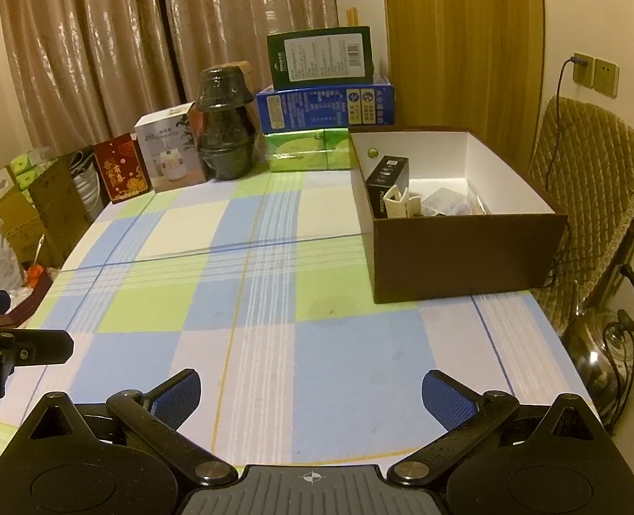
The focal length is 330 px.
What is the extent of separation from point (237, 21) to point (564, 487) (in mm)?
1764

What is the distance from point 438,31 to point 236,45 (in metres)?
1.034

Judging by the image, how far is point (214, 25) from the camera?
129.8 centimetres

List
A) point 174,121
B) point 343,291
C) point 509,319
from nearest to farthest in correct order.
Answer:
point 509,319 < point 343,291 < point 174,121

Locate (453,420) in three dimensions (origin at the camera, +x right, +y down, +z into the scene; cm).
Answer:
(4.5, 5.2, 9.6)

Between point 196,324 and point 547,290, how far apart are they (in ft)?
2.931

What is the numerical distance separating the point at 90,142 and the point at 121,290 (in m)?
1.497

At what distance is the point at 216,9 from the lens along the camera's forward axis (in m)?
1.230

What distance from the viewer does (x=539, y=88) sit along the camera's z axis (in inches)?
31.01

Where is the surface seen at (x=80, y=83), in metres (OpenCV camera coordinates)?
(-1.193, -0.938, 1.263)

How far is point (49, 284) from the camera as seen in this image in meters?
0.951

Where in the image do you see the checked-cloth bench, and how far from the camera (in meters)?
(267, 322), 0.398 meters

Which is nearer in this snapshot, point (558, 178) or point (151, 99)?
point (558, 178)

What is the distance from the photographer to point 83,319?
1.419ft

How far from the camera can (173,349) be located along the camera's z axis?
37.4cm

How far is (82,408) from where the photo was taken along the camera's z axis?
0.231ft

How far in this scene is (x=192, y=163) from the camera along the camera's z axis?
0.723m

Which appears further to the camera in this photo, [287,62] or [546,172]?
[546,172]
